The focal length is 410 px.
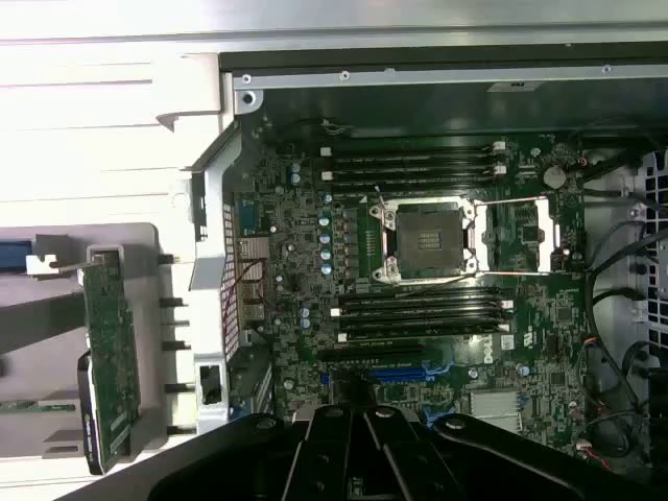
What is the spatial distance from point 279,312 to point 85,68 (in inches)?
11.07

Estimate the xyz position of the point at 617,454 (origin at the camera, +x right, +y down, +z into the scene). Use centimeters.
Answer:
(25.4, 17.8, 36.3)

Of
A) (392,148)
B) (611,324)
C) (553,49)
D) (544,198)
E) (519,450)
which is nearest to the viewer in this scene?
(519,450)

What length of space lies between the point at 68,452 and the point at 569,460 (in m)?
0.40

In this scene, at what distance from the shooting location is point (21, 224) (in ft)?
1.21

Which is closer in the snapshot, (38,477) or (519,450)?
(519,450)

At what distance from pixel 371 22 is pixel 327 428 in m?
0.37

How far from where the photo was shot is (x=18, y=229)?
14.42 inches

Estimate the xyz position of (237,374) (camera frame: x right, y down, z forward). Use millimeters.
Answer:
(-66, 81, 281)

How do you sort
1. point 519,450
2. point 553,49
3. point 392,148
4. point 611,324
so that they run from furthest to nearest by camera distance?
1. point 611,324
2. point 392,148
3. point 553,49
4. point 519,450

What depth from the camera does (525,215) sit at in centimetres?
36.5

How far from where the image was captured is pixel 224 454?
0.286ft

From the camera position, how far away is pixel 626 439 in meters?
0.36

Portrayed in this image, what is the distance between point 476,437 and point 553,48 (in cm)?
20.5

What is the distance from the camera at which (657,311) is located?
1.207ft

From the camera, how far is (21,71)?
0.37 m

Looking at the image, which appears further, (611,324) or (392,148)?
(611,324)

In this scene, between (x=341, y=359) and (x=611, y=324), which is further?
(x=611, y=324)

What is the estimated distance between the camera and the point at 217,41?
36.7 centimetres

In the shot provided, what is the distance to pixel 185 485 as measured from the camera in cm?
8.0

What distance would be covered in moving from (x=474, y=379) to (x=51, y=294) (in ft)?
1.27

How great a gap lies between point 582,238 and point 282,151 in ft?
0.92

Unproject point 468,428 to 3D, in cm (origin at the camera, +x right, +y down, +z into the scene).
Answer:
(3.3, 4.2, 9.9)
